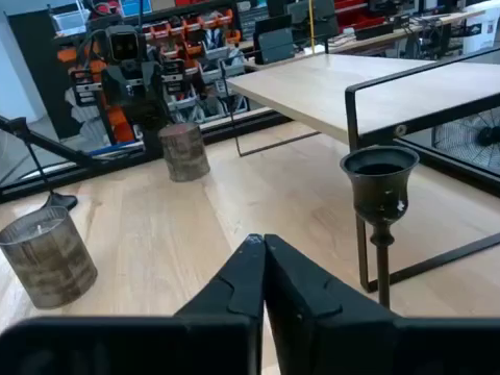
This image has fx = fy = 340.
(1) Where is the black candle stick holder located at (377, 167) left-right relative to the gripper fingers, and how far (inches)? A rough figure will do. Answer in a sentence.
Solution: The left/right gap between the gripper fingers and the black candle stick holder measures 2 in to the right.
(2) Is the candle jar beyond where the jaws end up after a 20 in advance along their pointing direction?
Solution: Nope.
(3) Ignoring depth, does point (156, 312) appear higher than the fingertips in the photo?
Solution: Nope.
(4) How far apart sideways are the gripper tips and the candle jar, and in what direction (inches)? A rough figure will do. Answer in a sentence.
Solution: In the left-right direction, the candle jar is displaced from the claw by 8 in to the left.
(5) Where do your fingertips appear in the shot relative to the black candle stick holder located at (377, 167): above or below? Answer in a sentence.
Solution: The fingertips appear below the black candle stick holder located at (377, 167) in the shot.
